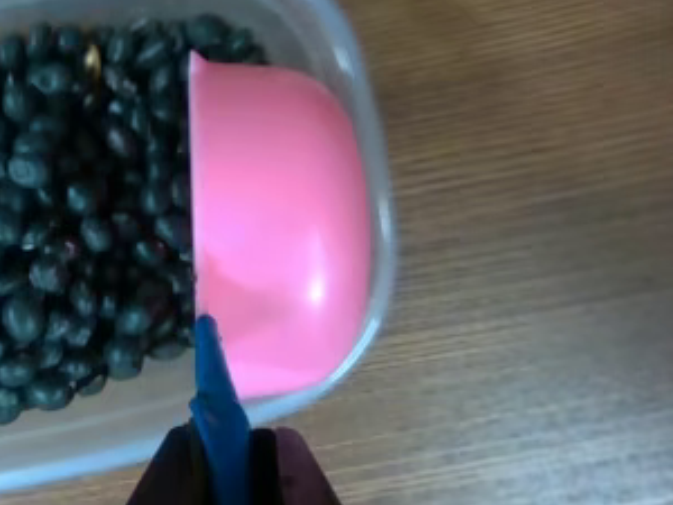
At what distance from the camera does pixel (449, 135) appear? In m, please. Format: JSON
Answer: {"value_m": 0.250}
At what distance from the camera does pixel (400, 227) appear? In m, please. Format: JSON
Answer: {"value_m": 0.251}
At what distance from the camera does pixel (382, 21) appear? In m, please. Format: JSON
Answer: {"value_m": 0.238}
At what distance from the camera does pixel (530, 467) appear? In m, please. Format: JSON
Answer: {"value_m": 0.278}
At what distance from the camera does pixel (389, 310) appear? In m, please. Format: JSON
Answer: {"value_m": 0.255}
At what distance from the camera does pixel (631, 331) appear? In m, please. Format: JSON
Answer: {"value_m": 0.277}
